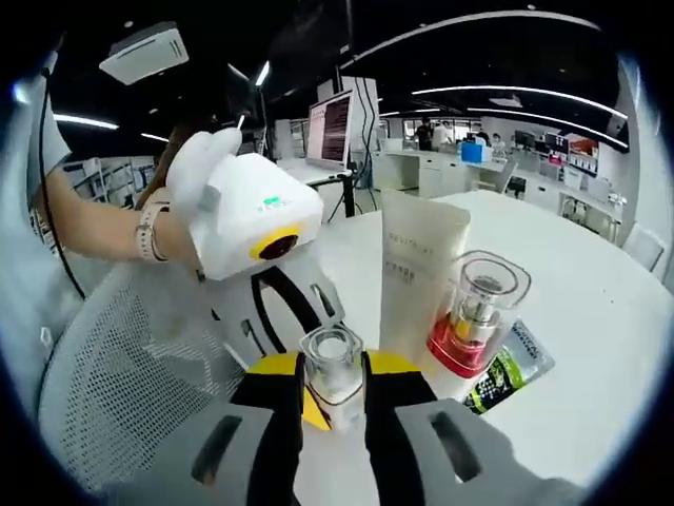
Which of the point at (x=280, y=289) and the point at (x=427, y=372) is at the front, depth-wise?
The point at (x=427, y=372)
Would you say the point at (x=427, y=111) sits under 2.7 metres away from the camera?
No
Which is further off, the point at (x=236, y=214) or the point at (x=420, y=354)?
The point at (x=420, y=354)
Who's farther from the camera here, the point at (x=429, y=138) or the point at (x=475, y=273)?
The point at (x=429, y=138)
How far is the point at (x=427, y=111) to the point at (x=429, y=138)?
Approximately 1.476 metres
